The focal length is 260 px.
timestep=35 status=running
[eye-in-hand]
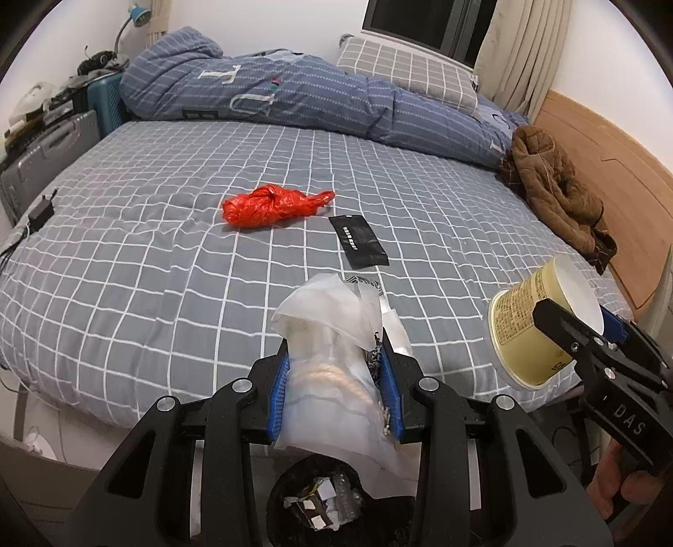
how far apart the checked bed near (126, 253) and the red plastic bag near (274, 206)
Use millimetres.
229 mm.

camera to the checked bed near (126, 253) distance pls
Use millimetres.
277 mm.

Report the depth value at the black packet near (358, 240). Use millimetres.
383 mm.

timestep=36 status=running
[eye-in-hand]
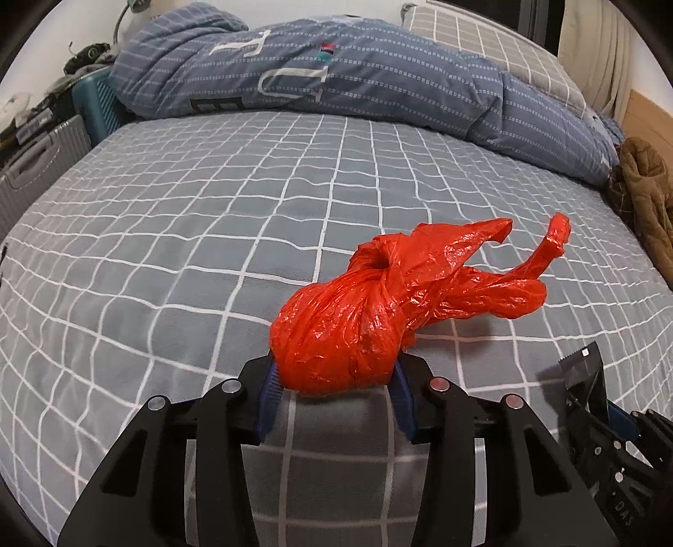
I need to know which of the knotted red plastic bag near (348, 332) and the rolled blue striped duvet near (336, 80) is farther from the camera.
The rolled blue striped duvet.

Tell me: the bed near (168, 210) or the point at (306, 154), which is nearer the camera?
The bed near (168, 210).

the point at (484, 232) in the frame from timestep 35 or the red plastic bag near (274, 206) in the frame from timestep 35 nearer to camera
The red plastic bag near (274, 206) in the frame from timestep 35.

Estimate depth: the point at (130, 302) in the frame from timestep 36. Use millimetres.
141 mm.

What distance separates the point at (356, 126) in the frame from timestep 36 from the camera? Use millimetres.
440 mm.

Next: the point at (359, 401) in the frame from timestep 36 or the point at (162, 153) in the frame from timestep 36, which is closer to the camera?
The point at (359, 401) in the frame from timestep 36.

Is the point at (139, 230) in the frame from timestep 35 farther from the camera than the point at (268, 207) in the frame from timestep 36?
Yep.

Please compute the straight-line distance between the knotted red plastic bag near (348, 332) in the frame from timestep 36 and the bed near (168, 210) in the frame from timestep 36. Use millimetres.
245 mm.

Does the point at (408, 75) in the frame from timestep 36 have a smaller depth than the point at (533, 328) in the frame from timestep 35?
Nope.

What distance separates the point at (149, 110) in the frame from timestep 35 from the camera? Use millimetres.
644 mm.

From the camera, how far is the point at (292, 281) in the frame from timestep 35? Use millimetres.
318 mm.

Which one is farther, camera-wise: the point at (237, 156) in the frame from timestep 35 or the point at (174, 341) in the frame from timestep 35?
The point at (237, 156) in the frame from timestep 35.

